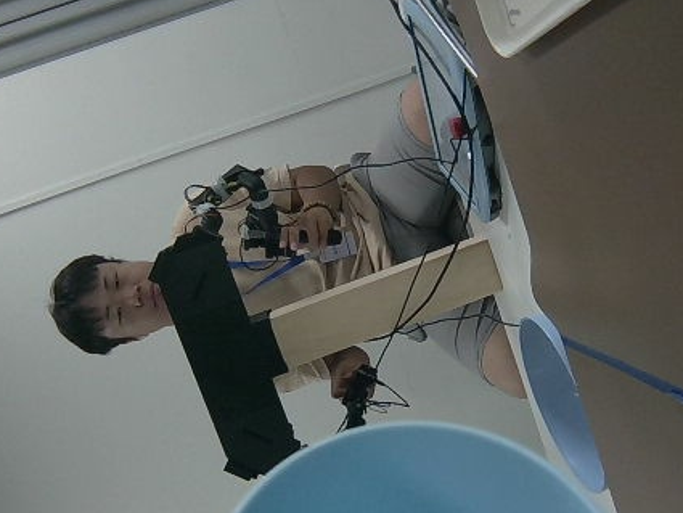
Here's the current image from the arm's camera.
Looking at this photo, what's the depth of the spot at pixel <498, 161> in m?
The picture puts the spot at pixel <498, 161> at a depth of 1.032 m.
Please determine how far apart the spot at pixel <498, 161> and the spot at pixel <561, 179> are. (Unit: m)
A straight line from the spot at pixel <498, 161> to the spot at pixel <561, 179> would be 0.510 m long.
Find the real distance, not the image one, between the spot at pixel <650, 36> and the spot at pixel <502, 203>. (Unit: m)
The spot at pixel <650, 36> and the spot at pixel <502, 203> are 0.734 m apart.
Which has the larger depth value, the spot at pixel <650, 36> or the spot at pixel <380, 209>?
Checking the spot at pixel <650, 36> against the spot at pixel <380, 209>, the farther from the camera turns out to be the spot at pixel <380, 209>.
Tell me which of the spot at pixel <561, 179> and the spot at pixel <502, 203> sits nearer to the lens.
Between the spot at pixel <561, 179> and the spot at pixel <502, 203>, the one that comes first in depth is the spot at pixel <561, 179>.
